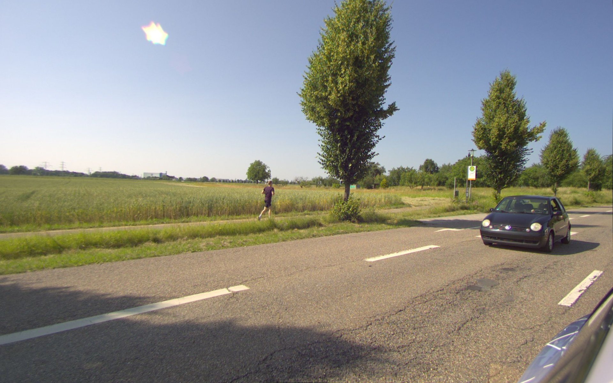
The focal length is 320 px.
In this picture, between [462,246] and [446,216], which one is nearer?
[462,246]

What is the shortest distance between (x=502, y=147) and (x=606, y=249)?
20.8 meters

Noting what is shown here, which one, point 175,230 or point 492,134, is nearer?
point 175,230

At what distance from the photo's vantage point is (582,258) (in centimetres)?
719

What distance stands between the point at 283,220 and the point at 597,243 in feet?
34.2

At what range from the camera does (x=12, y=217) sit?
11467 mm

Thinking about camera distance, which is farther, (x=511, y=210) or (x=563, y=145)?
(x=563, y=145)

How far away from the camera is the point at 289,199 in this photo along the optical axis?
2005 cm

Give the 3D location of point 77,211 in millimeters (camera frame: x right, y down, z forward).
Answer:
(-9078, 900, 12786)

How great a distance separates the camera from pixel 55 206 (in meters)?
12.5

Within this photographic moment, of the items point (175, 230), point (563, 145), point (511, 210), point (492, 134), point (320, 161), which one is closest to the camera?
point (511, 210)

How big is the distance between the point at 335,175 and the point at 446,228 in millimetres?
5214

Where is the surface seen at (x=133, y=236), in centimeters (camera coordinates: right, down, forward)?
(-494, 139, 928)

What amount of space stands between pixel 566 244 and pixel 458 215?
1064 centimetres

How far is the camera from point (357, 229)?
39.4 feet

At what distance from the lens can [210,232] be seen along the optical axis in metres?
10.7

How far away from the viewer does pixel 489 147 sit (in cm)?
2683

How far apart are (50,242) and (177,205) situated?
23.8ft

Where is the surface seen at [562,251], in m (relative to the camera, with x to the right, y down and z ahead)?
(6.57, 1.57, 8.02)

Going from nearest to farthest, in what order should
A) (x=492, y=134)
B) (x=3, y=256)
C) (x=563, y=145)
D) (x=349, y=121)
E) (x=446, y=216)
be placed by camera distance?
(x=3, y=256)
(x=349, y=121)
(x=446, y=216)
(x=492, y=134)
(x=563, y=145)

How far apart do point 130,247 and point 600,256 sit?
1193cm

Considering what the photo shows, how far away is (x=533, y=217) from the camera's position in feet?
26.9

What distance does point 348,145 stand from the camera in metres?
13.9
